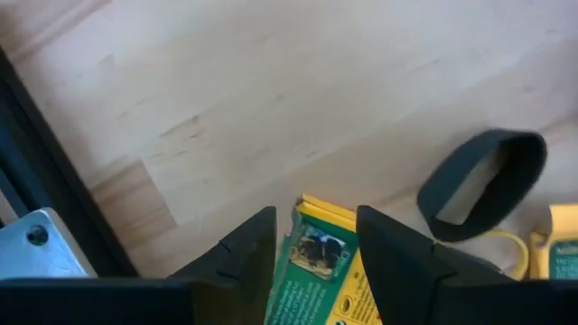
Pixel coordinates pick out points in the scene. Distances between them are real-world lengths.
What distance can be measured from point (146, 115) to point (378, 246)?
11.8cm

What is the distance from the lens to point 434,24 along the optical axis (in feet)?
0.400

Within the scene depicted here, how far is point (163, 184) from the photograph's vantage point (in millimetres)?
144

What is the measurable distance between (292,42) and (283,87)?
0.019m

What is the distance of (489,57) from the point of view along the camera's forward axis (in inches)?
4.81

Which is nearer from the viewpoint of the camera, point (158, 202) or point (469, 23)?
point (469, 23)

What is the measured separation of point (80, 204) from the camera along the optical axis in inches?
5.53

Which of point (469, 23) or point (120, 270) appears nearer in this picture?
point (469, 23)

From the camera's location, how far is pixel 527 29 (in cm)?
11.9

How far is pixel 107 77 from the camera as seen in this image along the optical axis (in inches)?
5.39

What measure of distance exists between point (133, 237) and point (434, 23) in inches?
6.88

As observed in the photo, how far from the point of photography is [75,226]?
0.134 m

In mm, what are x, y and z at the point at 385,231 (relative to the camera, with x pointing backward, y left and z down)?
(-83, -27, 19)

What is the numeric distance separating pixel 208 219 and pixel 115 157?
55 mm

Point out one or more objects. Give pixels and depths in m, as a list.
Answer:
- flat box [318,270]: 0.135 m

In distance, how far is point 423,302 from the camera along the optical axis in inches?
2.53

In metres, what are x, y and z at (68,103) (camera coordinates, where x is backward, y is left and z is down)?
(-0.141, 0.108, -0.030)
